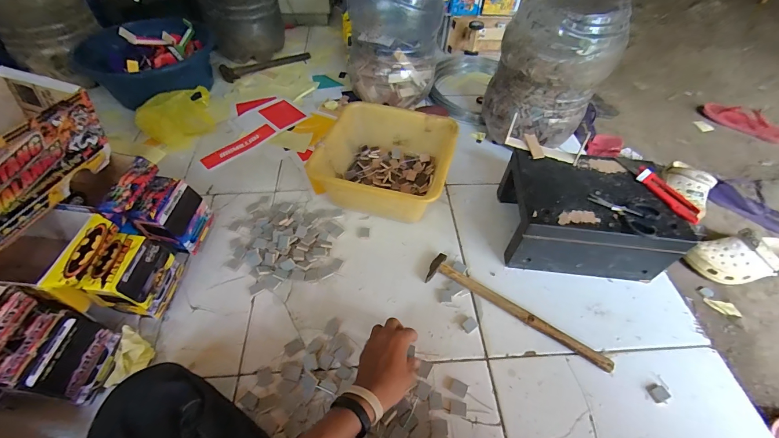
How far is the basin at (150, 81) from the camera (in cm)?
95.2
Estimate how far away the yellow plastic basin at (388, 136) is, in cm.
75.2
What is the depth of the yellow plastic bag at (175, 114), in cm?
89.2
